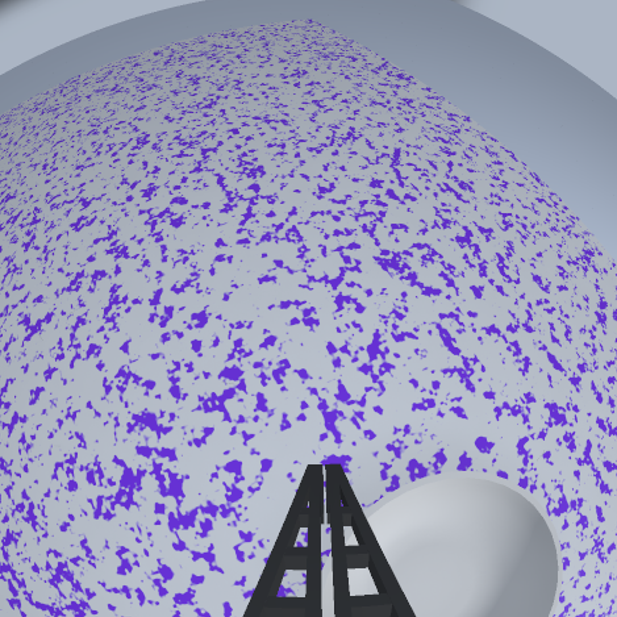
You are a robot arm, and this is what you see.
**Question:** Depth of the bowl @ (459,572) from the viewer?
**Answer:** around 12.8 cm

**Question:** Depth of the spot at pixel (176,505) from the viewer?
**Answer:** around 14.6 cm

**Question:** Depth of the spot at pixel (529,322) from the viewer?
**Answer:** around 20.1 cm

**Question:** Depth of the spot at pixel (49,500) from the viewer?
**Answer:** around 13.8 cm

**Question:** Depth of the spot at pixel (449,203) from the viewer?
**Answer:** around 25.0 cm

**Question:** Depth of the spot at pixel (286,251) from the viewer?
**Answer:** around 22.0 cm

